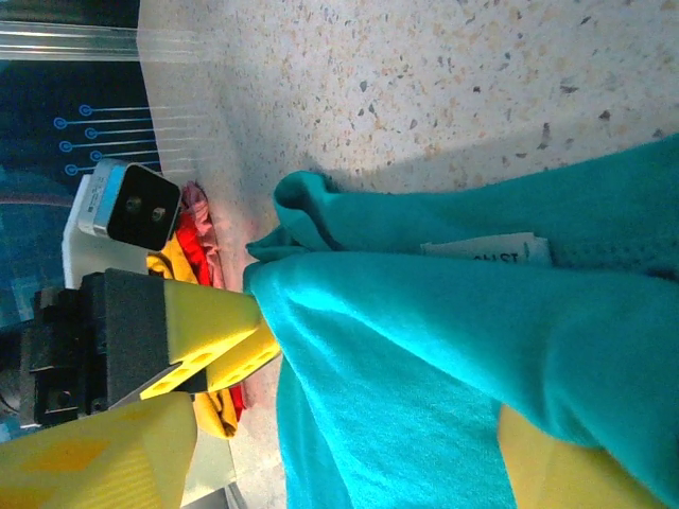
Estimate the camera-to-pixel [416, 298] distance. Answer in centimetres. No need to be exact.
10 cm.
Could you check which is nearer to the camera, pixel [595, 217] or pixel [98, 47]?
Pixel [595, 217].
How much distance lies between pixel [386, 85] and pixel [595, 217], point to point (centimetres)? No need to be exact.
8 cm.
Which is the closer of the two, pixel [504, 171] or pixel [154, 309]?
Pixel [504, 171].
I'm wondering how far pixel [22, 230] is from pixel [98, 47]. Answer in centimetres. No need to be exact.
31 cm.
